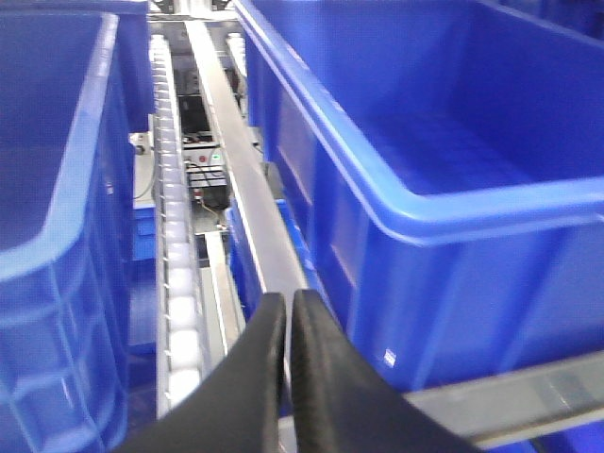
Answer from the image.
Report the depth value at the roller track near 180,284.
42.1cm

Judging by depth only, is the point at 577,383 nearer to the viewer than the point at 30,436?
nope

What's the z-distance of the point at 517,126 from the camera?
58.6cm

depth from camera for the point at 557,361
35.1cm

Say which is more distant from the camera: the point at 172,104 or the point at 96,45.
the point at 172,104

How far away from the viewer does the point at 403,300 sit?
26.9cm

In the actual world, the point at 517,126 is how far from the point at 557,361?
33.0cm

